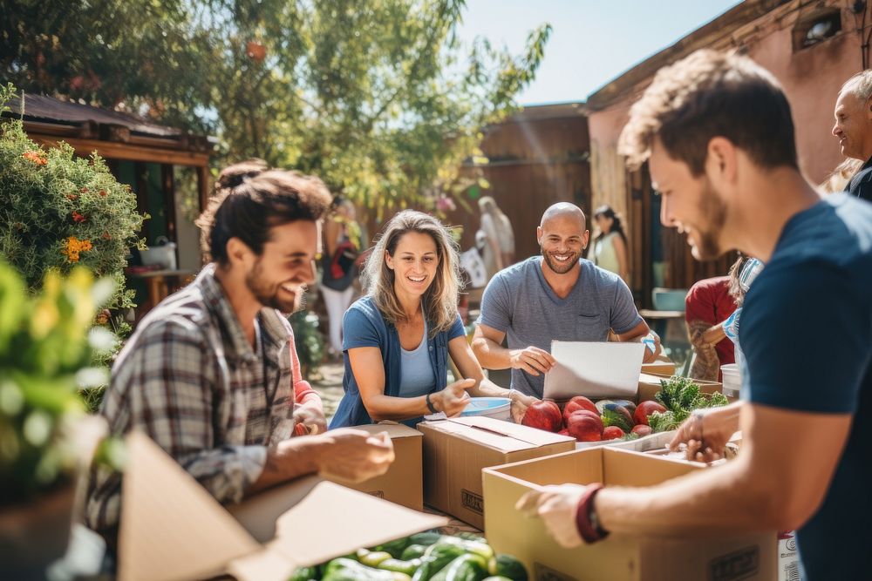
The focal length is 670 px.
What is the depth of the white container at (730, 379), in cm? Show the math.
Opposite edges: (729, 363), (733, 399)
Real span ~ 15.5 cm
Span in pixels = sqrt((733 - 729)**2 + (399 - 363)**2) = 36 px
Depth = focal length * real span / span in pixels = 670 * 15.5 / 36 = 288.5 cm
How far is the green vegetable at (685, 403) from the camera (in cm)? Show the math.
Opposite edges: (649, 425), (719, 391)
Real span ~ 31.7 cm
Span in pixels = sqrt((719 - 649)**2 + (425 - 391)**2) = 78 px
Depth = focal length * real span / span in pixels = 670 * 31.7 / 78 = 272.3 cm
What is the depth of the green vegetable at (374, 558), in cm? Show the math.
Opposite edges: (357, 552), (392, 557)
Real span ~ 8.6 cm
Span in pixels = sqrt((392 - 357)**2 + (557 - 552)**2) = 35 px
Depth = focal length * real span / span in pixels = 670 * 8.6 / 35 = 164.6 cm
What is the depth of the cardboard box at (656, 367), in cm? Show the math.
Opposite edges: (641, 366), (675, 370)
Real span ~ 17.6 cm
Span in pixels = sqrt((675 - 641)**2 + (370 - 366)**2) = 34 px
Depth = focal length * real span / span in pixels = 670 * 17.6 / 34 = 346.8 cm
